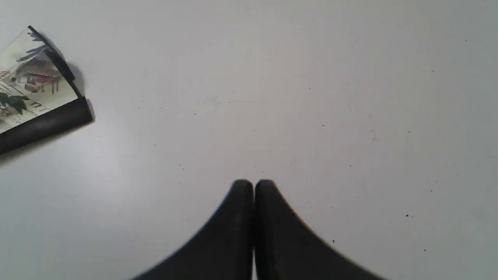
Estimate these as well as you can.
How much reach is still needed along the approach axis to get level with the fan? Measure in centimetres.
27.0cm

Is the gripper more to the left than the fan is? Return a boolean.
False

